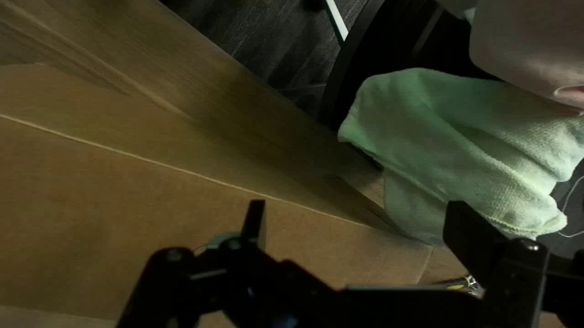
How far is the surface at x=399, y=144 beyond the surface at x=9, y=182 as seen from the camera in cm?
13.3
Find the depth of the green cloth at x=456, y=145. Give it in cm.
28.7
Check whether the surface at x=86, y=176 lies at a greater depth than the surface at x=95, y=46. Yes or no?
No.
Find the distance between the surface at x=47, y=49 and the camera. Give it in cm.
41.8
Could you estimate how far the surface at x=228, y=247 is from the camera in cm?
11.3
